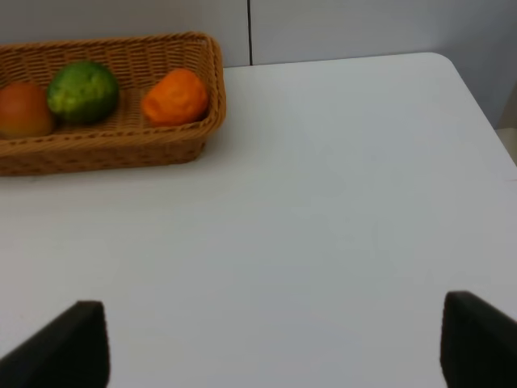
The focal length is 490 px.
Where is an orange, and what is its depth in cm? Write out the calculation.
Position in the image: (176, 101)
Edge pixels: (152, 124), (201, 80)
Size in pixels = √((201 − 152)² + (124 − 80)²) = 66 px
Actual size ≈ 7.2 cm
Distance from the camera = focal length × actual size / size in pixels = 490 × 7.2 / 66 = 53.5 cm
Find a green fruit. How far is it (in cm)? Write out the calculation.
Position in the image: (83, 90)
Edge pixels: (82, 61), (82, 123)
Size in pixels = 123 − 61 = 62 px
Actual size ≈ 7.0 cm
Distance from the camera = focal length × actual size / size in pixels = 490 × 7.0 / 62 = 55.3 cm
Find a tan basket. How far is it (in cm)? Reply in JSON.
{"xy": [124, 141], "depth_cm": 48.6}
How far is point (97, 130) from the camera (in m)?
0.583
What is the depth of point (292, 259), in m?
0.461
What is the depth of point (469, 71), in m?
0.750
